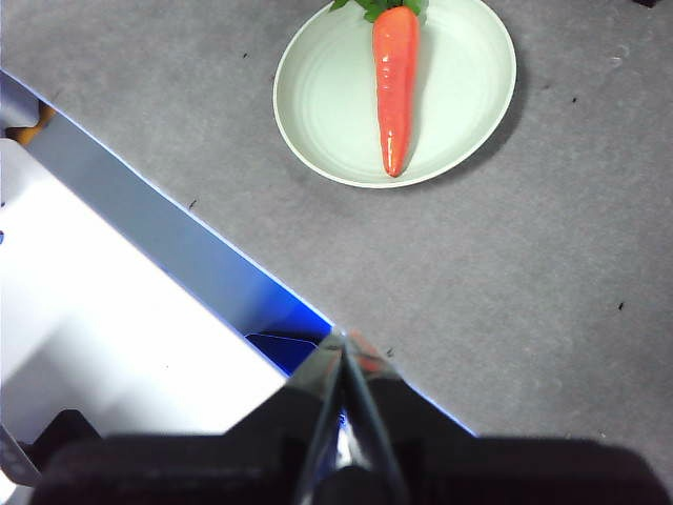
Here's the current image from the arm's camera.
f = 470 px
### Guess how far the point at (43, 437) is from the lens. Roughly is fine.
0.39 meters.

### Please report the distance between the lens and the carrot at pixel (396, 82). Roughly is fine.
0.38 meters.

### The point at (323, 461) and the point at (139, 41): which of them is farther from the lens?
The point at (139, 41).

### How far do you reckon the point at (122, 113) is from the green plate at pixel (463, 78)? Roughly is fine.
0.32 meters.

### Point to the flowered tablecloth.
I don't see the flowered tablecloth anywhere in the frame.

